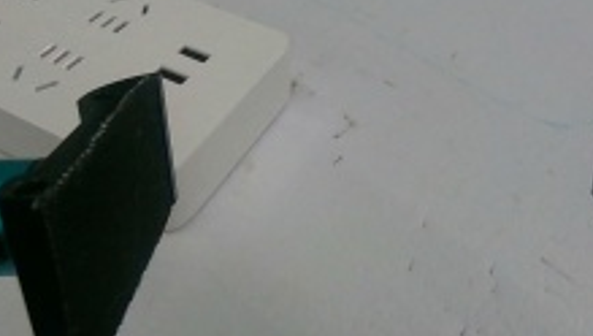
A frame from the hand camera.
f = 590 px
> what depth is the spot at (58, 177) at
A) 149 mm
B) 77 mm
B
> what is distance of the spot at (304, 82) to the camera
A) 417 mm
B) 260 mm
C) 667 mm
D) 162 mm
B
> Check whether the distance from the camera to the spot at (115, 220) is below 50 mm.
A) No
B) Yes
A
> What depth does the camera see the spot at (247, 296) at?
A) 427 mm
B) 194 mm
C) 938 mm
B
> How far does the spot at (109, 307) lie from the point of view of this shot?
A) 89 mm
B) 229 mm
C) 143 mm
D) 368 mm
A
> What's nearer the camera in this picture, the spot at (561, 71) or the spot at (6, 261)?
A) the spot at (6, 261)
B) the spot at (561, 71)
A
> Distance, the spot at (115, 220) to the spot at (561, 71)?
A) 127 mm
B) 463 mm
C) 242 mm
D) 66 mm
C
